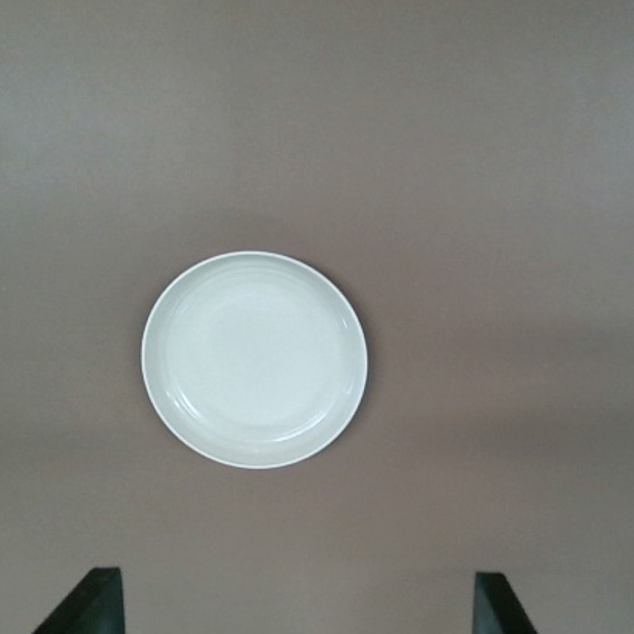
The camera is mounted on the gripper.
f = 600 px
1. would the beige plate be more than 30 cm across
no
